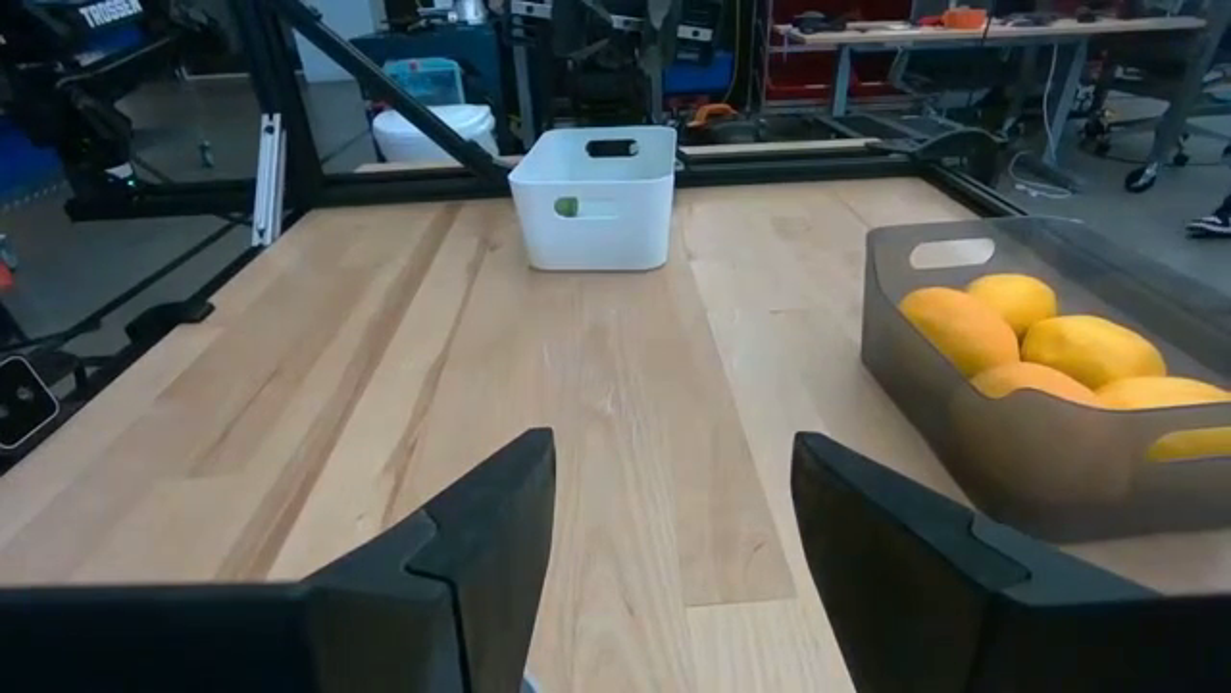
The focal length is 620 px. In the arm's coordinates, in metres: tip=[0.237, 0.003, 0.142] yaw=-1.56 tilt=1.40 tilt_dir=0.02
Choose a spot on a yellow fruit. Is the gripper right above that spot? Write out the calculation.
Yellow fruit: pixel (964, 328)
Where the gripper would land: below the picture
Gap right in the picture ~ 0.172 m
Gap up in the picture ~ 0.213 m
Picture right, in the arm's axes = (cos(yaw), sin(yaw)) = (cos(-1.56), sin(-1.56)) = (0.011, -1.000)
Picture up, in the arm's axes = (-sin(yaw), cos(yaw)) = (1.000, 0.011)
Move = gap right * picture right + gap up * picture up = 0.172 * (0.011, -1.000) + 0.213 * (1.000, 0.011) = (0.215, -0.170) m
New position = tip + move = (0.237, 0.003) + (0.215, -0.170) = (0.452, -0.167) m
Length of the move = sqrt(0.215**2 + (-0.170)**2) = 0.274 m
Lined up (within 0.02 m)? 0.274 >= 0.02, so no
